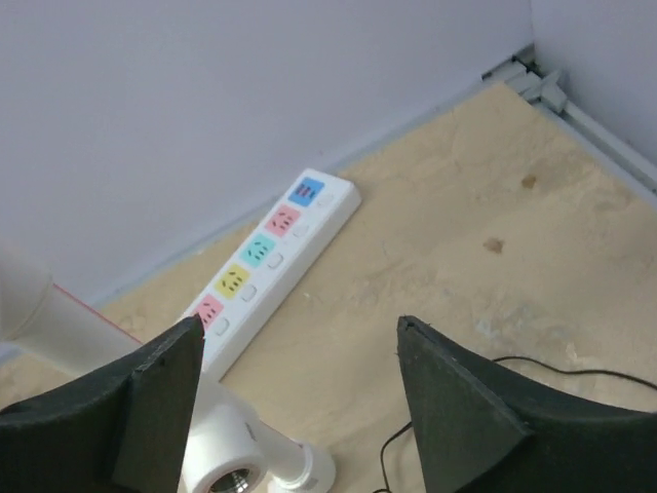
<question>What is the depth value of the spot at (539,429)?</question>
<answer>Around 2.4 in.</answer>
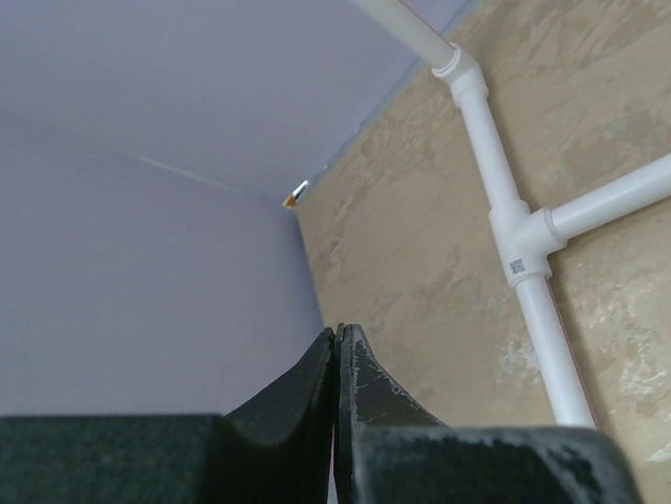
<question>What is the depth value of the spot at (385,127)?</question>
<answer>Around 21.5 in.</answer>
